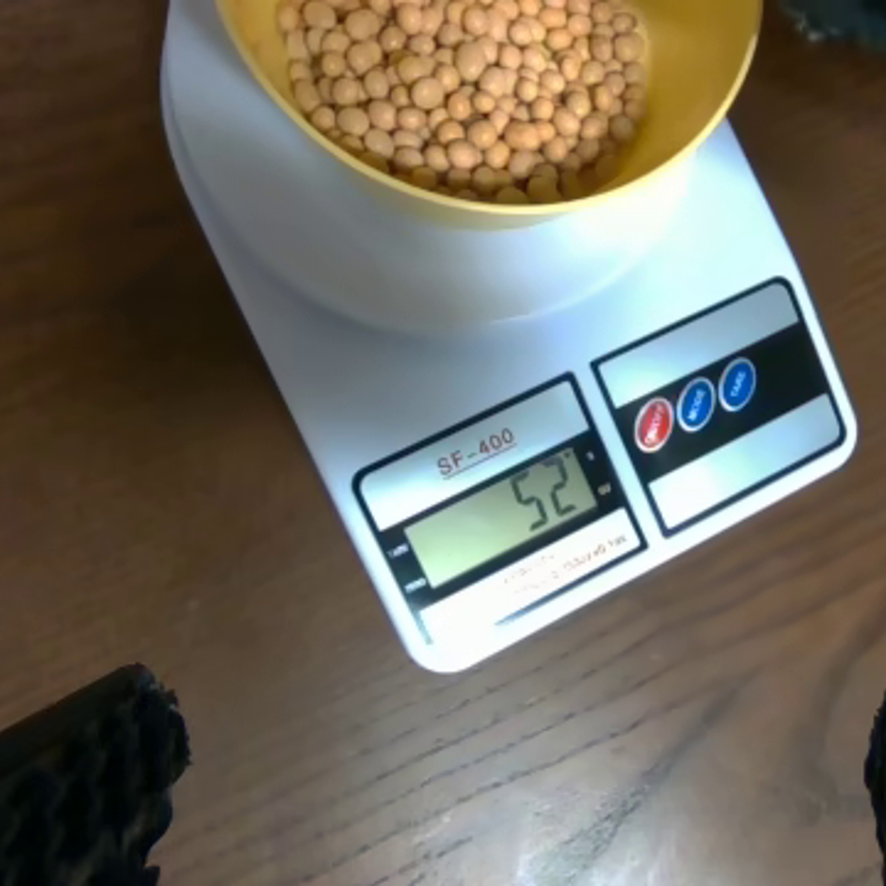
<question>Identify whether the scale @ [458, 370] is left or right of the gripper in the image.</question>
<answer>left</answer>
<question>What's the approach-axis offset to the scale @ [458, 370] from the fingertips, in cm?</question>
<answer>13.5 cm</answer>
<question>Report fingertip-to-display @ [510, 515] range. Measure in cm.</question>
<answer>12.9 cm</answer>
